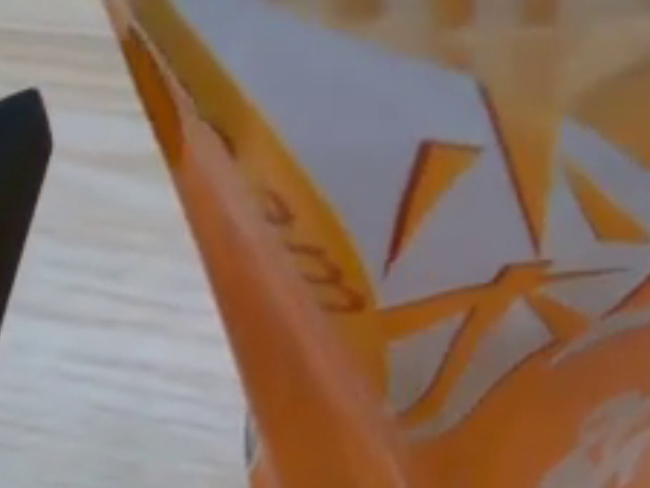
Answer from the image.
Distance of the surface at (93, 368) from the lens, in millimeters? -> 205 mm.
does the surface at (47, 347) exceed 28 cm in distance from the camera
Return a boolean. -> False
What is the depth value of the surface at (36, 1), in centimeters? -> 27.1 cm.
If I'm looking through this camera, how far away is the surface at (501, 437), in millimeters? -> 94 mm.
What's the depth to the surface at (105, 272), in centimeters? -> 21.8 cm.
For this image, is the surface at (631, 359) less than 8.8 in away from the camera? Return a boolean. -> True
